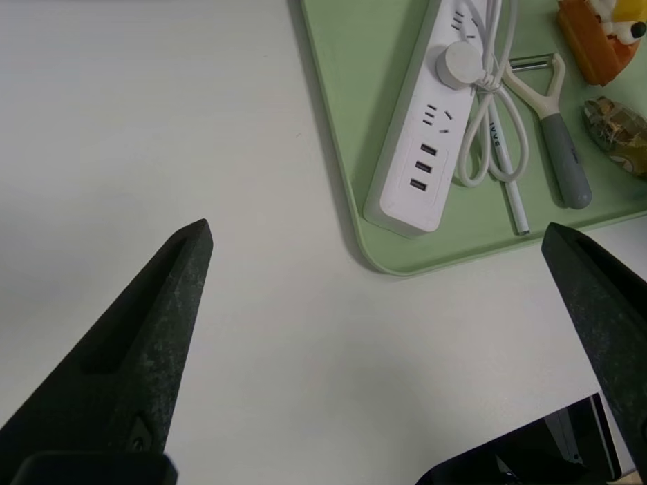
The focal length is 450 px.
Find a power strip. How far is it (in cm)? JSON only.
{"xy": [405, 202], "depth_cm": 30.6}
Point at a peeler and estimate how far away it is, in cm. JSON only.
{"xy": [574, 187], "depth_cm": 37.5}
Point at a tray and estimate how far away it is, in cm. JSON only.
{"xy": [362, 30], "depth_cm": 34.6}
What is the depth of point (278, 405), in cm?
29.4
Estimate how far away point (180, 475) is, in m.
0.27
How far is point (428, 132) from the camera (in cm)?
31.9
